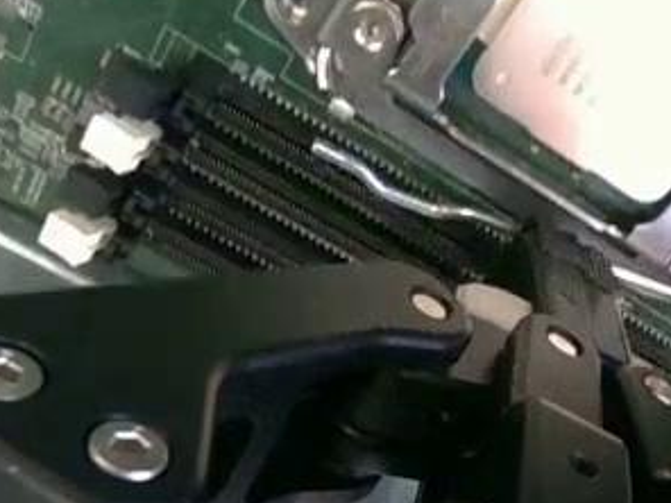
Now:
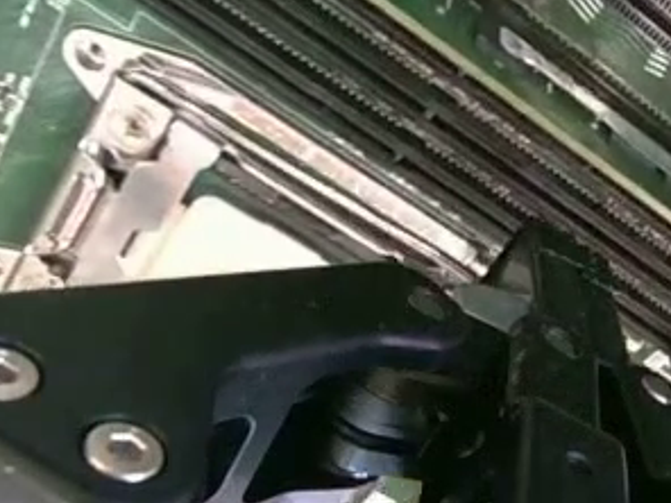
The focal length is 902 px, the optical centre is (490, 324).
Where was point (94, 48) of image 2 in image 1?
out of view
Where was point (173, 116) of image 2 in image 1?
out of view
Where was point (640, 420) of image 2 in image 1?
on the gripper
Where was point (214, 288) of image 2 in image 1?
on the gripper
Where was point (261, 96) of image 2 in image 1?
out of view
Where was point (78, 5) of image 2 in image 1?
out of view
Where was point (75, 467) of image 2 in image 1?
on the gripper
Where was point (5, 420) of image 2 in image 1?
on the gripper
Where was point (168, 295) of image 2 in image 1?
on the gripper
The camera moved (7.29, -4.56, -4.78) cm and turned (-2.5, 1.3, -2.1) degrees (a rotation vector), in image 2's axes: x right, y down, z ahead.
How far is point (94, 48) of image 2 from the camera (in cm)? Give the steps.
Match in image 1: out of view, so can't triangulate
Estimated depth ≈ 16.0 cm
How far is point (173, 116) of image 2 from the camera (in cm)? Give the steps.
Match in image 1: out of view, so can't triangulate
Estimated depth ≈ 16.1 cm
